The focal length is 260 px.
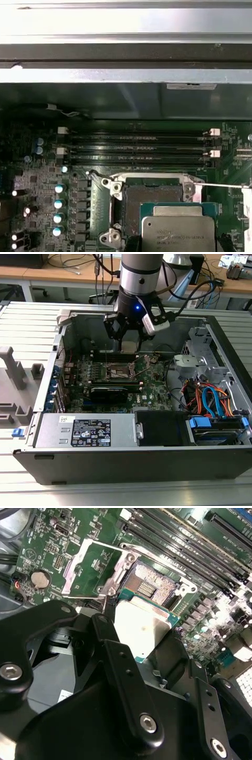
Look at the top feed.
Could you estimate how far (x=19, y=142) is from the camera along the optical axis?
0.28 meters

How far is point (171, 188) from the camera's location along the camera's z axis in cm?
25.0

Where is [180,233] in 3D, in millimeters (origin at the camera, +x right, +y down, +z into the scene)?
(30, 60, 140)

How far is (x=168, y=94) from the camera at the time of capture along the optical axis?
17.8cm

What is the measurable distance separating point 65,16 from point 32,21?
0.136 ft

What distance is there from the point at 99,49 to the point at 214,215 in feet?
0.36

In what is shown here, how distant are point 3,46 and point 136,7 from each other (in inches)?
8.64

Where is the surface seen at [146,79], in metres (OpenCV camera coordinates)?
(0.010, -0.021, 0.120)

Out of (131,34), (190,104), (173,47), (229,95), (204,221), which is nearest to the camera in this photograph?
(173,47)

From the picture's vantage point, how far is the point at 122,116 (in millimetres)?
259

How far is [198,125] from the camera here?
25.6 centimetres

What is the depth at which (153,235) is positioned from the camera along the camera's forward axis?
143 mm

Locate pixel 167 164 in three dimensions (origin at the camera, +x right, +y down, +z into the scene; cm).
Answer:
(4.1, 3.8, 25.6)

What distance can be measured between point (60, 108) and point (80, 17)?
135 mm

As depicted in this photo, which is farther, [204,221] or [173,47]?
[204,221]

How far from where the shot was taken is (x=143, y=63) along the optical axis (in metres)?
0.12

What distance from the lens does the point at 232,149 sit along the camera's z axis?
250 millimetres

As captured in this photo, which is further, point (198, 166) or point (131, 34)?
point (131, 34)

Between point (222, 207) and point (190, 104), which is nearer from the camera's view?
point (190, 104)

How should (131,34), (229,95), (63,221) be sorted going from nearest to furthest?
(229,95) → (63,221) → (131,34)

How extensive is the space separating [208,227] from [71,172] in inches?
6.50

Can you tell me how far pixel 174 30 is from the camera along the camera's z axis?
301 mm

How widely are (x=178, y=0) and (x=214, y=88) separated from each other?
0.19m
